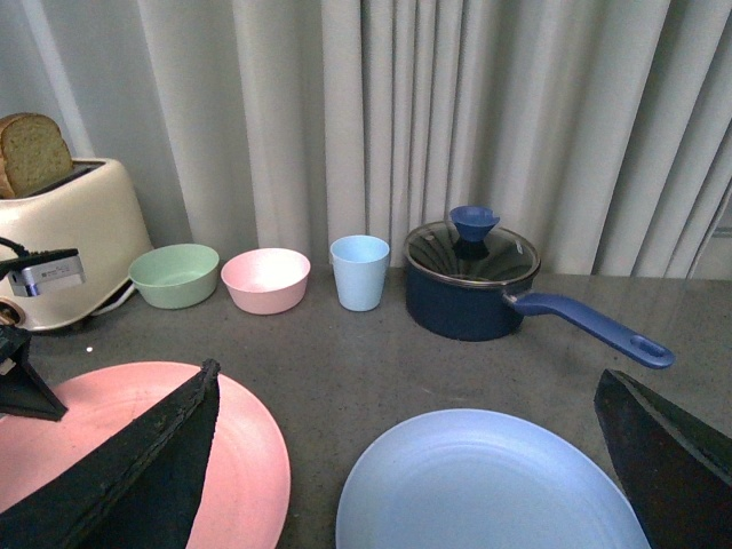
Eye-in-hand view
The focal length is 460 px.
1. Which half, bottom or top, does the long handle occupy after the frame is given a three-quarter turn anticlockwise?
[1] top
[2] bottom
2
2. Suppose a robot must pull the long handle, not push it, so it lines up with the image centre. Which side of the long handle should the gripper hold, right or left?
[1] left
[2] right
1
